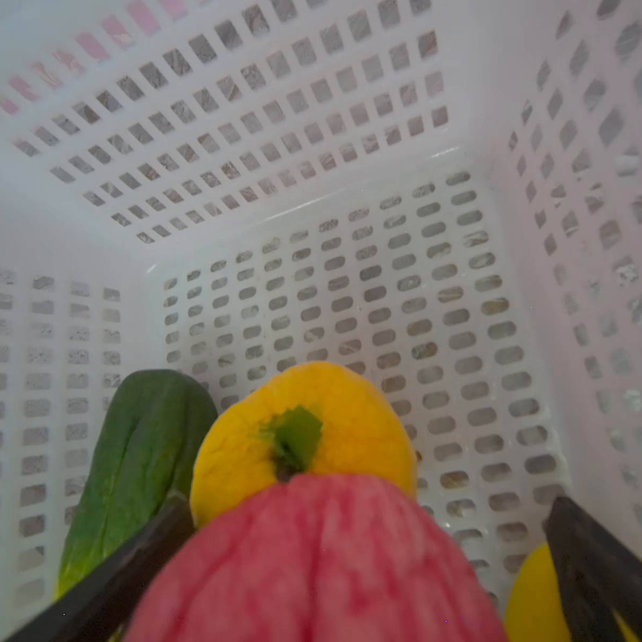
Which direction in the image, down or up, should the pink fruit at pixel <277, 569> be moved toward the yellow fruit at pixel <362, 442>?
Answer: up
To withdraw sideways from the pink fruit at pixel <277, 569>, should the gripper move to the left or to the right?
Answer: right
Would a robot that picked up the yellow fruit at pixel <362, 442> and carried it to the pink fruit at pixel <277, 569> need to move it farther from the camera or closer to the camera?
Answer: closer
